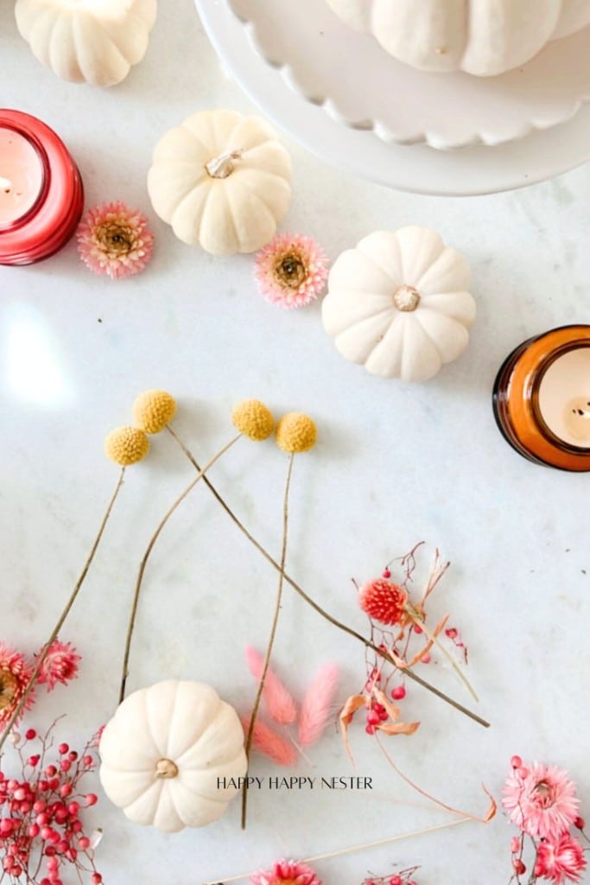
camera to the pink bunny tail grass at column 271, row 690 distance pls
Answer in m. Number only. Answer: 0.662
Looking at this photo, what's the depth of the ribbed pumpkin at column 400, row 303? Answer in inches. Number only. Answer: 24.6
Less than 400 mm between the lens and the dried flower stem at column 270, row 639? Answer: no
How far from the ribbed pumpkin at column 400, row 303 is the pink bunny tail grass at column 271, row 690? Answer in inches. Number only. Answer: 8.4
